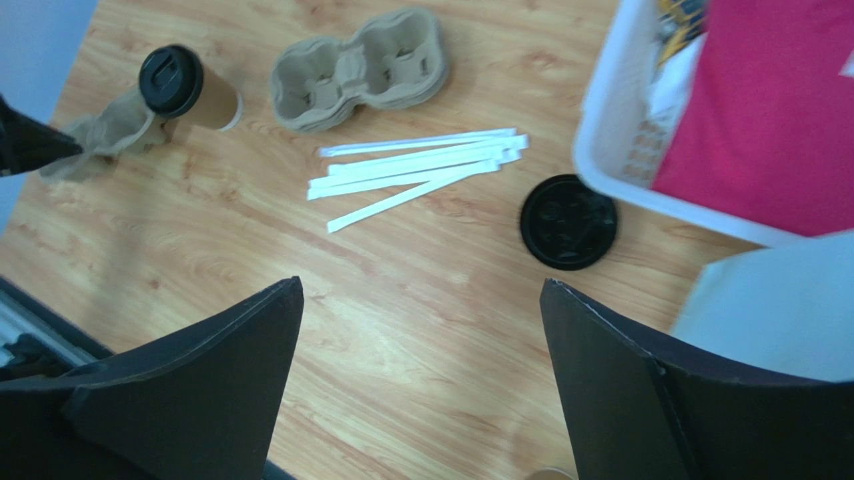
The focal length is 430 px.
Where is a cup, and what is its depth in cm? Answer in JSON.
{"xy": [185, 92], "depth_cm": 50.4}
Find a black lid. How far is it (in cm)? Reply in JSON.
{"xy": [568, 224], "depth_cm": 41.4}
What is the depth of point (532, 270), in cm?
45.5
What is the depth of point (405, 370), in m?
0.482
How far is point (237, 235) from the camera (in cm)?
57.3
